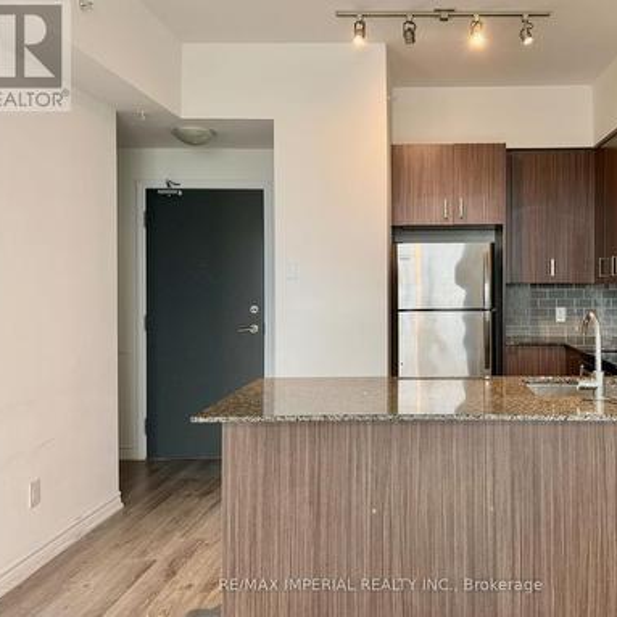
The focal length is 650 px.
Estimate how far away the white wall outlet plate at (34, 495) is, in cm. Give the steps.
Opposite edges: (35, 479), (35, 508)
Actual span ≈ 13.2 cm
Span in pixels = 508 - 479 = 29 px
Distance = focal length × actual span / span in pixels = 650 × 13.2 / 29 = 295.9 cm
